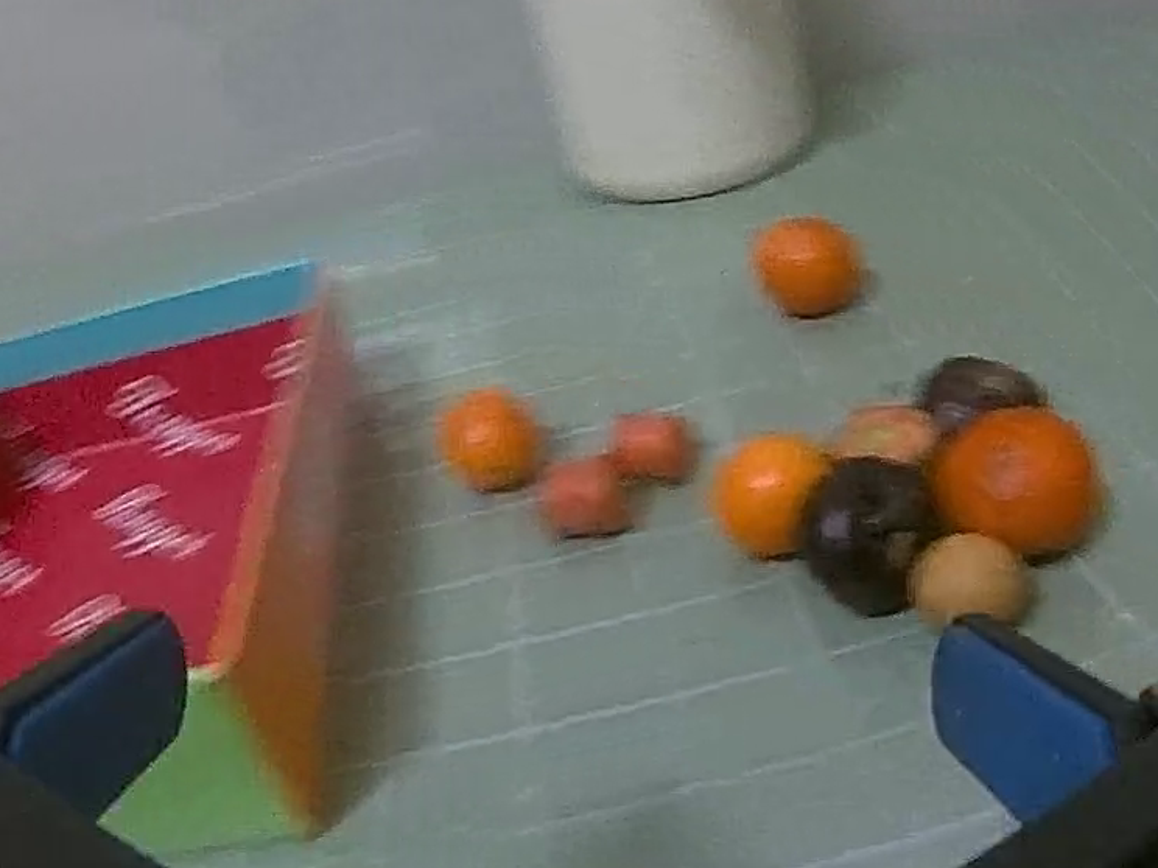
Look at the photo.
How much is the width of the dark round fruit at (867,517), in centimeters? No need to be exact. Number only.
3

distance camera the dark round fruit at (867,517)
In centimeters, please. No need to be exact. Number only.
27

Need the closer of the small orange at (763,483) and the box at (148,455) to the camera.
small orange

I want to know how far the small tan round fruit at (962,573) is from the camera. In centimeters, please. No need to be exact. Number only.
26

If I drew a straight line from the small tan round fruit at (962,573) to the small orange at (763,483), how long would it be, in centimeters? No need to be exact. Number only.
6

